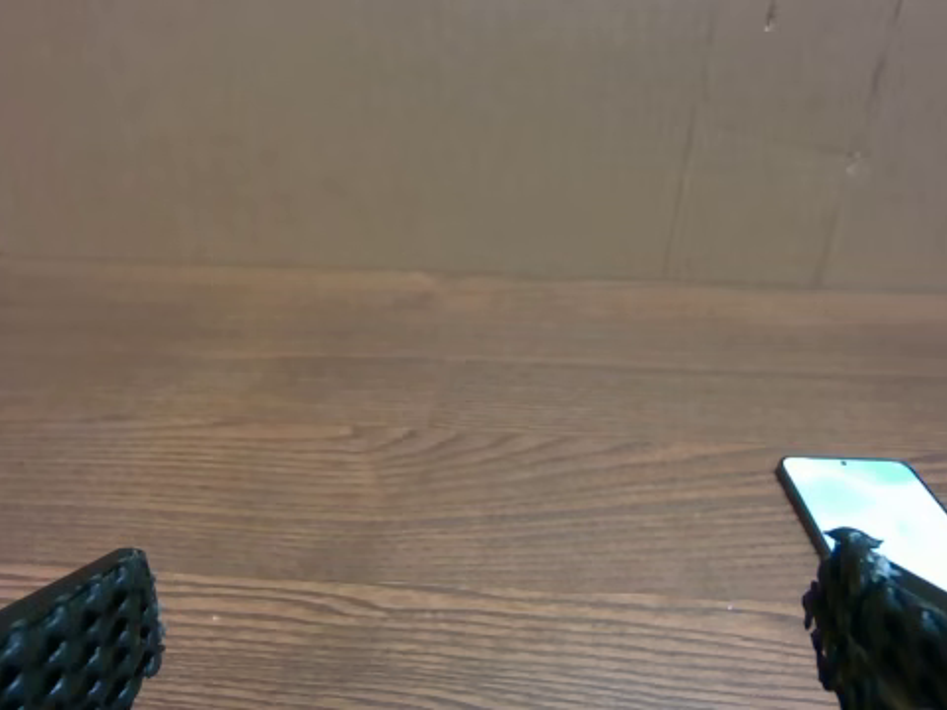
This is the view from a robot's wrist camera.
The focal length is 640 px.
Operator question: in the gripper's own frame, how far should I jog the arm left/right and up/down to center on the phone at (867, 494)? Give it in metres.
right by 0.217 m and down by 0.146 m

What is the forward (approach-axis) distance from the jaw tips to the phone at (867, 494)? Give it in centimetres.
20.7 cm

